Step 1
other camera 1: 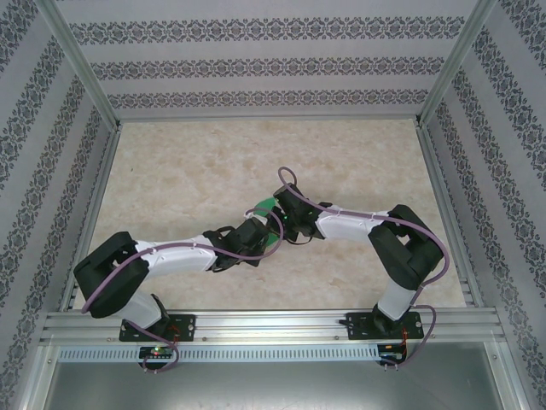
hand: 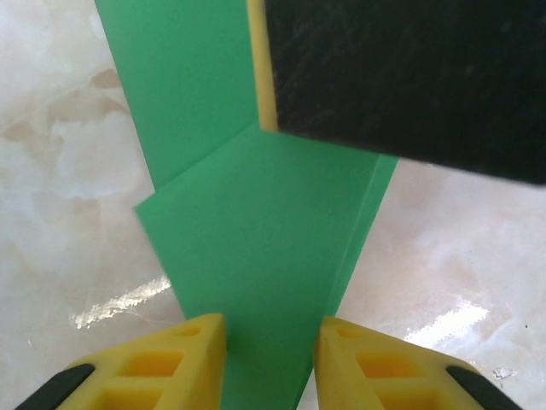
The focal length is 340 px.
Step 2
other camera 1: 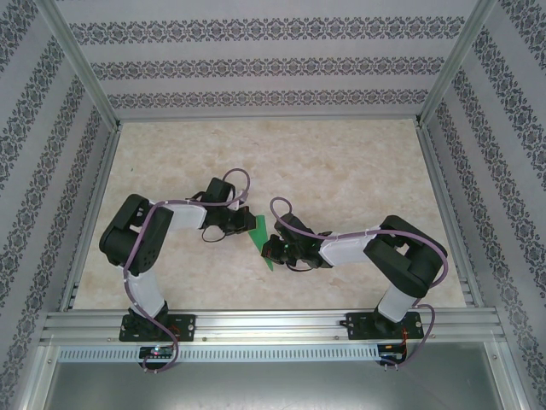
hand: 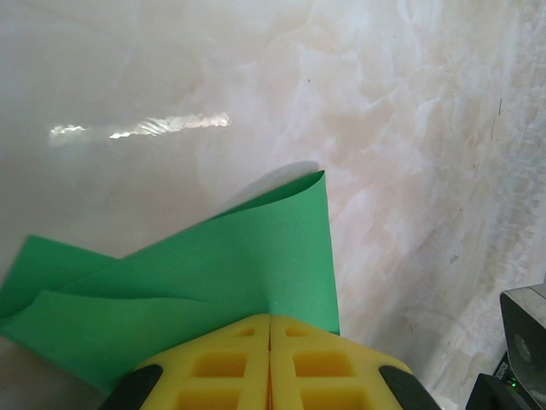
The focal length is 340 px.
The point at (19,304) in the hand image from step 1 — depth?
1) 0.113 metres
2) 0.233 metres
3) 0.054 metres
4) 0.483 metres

1) 0.113 metres

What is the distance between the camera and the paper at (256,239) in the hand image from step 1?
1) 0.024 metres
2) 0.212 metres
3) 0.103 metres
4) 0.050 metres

3) 0.103 metres

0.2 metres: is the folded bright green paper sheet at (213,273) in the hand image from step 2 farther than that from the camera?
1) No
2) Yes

1) No

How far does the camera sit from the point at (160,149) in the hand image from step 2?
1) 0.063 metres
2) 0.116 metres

1) 0.063 metres

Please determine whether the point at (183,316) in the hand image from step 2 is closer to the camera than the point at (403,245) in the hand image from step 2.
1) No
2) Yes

2) Yes

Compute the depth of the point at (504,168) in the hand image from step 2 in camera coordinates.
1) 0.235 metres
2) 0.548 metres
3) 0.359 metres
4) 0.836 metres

1) 0.235 metres

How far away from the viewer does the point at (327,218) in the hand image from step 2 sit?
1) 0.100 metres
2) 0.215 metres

1) 0.100 metres

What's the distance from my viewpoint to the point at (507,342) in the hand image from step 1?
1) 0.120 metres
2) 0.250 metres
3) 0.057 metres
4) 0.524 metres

1) 0.120 metres

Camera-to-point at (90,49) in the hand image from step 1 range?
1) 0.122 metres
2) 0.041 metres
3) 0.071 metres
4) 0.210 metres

1) 0.122 metres

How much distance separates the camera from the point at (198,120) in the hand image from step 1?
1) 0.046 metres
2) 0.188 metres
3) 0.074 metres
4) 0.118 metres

4) 0.118 metres

